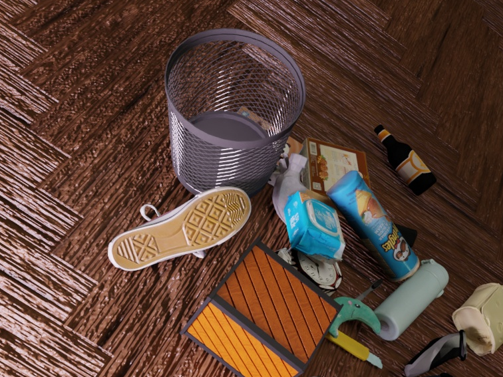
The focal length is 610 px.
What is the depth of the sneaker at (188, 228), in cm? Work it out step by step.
Edges: (114, 267), (249, 197)
Physical span across the line of sight ≈ 24.9 cm
Span in pixels = √((249 − 114)² + (267 − 197)²) = 152 px
Distance from the camera = focal length × physical span ÷ span in pixels = 610 × 24.9 ÷ 152 = 99.9 cm
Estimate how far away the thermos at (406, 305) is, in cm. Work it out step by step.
Edges: (443, 266), (377, 333)
Physical span across the line of sight ≈ 18.1 cm
Span in pixels = √((443 − 377)² + (333 − 266)²) = 94 px
Distance from the camera = focal length × physical span ÷ span in pixels = 610 × 18.1 ÷ 94 = 117.5 cm
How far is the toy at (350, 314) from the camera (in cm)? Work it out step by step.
Edges: (328, 329), (380, 329)
Physical span across the line of sight ≈ 9.3 cm
Span in pixels = 380 − 328 = 52 px
Distance from the camera = focal length × physical span ÷ span in pixels = 610 × 9.3 ÷ 52 = 109.1 cm
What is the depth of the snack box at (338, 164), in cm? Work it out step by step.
Edges: (301, 175), (368, 175)
Physical span across the line of sight ≈ 14.0 cm
Span in pixels = 368 − 301 = 67 px
Distance from the camera = focal length × physical span ÷ span in pixels = 610 × 14.0 ÷ 67 = 127.5 cm
